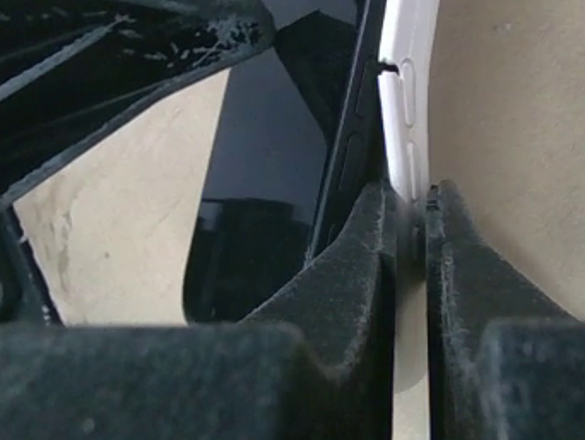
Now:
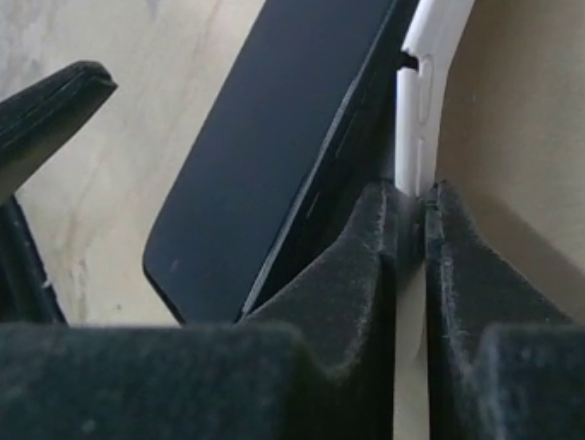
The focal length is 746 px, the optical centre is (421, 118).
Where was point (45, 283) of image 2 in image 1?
[21, 238]
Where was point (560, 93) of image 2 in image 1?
out of view
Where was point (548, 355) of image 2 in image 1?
on the gripper
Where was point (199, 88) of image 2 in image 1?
hidden
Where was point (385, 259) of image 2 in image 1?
on the gripper
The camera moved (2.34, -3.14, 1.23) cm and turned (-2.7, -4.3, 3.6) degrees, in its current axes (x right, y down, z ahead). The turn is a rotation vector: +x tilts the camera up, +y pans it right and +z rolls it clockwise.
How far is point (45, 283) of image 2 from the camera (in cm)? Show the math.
Same point in image 1: (21, 238)
Lens distortion: small
Corrected for the turn = (21, 238) rotated by (2.7, 4.3, -3.6) degrees = (100, 221)
Parallax in y = 221 - 283 = -62 px
Pixels from centre = 221 - 118 = 103 px
Depth = (focal length * move down - pixels from centre * move ahead) / parallax = (746 * (-3.14) - 103 * 1.23) / (-62) = (-2342.44 - 126.69) / (-62) = -2469.13 / (-62) = 39.8 cm
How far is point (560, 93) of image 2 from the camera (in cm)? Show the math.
Same point in image 1: out of view, so can't triangulate
Depth: about 16.8 cm
